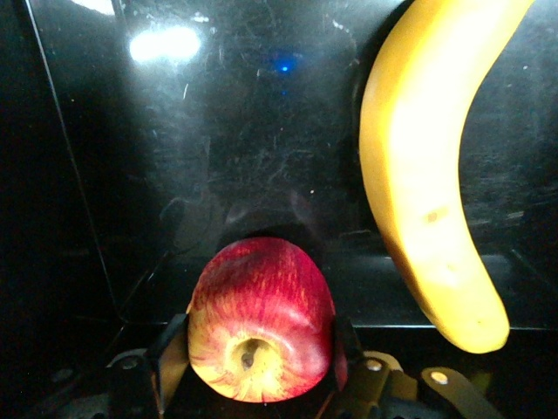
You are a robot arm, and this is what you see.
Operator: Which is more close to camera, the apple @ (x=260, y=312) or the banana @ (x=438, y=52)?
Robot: The banana is nearer the lens.
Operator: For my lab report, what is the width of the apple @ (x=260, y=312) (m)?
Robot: Somewhere near 0.062 m.
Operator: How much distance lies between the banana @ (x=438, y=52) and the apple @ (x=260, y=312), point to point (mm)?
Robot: Best guess: 115 mm.
